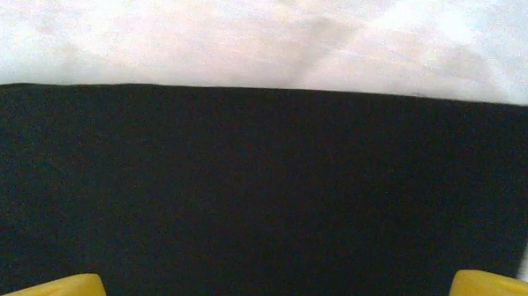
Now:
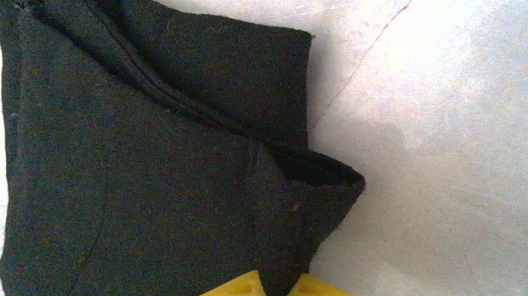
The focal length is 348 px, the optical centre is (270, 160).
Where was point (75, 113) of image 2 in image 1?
out of view
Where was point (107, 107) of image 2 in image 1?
out of view
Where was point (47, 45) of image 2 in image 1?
out of view
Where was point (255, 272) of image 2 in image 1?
on the gripper
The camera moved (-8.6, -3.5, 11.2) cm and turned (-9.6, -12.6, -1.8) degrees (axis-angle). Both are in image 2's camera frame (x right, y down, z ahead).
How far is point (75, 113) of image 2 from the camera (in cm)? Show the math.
Match in image 1: out of view, so can't triangulate
Estimated depth: about 14.7 cm
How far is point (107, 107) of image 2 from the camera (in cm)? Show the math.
Match in image 1: out of view, so can't triangulate
Estimated depth: about 13.6 cm
